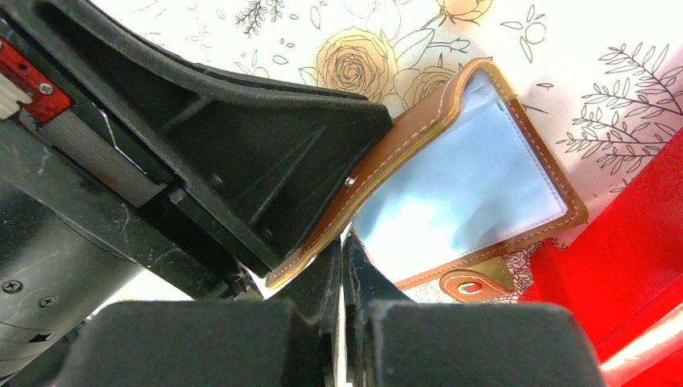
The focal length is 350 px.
How far would I have to move to get from the point at (416, 70) to the point at (338, 227) in a straight line? I need it in metres.
0.082

how much further is the point at (634, 171) than the point at (163, 152) from the cam
I need it in metres.
0.052

Depth to the point at (61, 43), please. I need it in metres.
0.070

How far does the point at (634, 171) sit from the point at (163, 152)? I need it in metres.
0.171

Depth to the point at (416, 70), please. I need it in metres.
0.155

Camera distance of the point at (49, 123)? I need it in metres.
0.074

Could you tell me how far apart the point at (61, 43) and the point at (49, 123) really are? I need it in metres.
0.017

What's the range from the camera to the point at (338, 227)? I need it in metres.
0.123

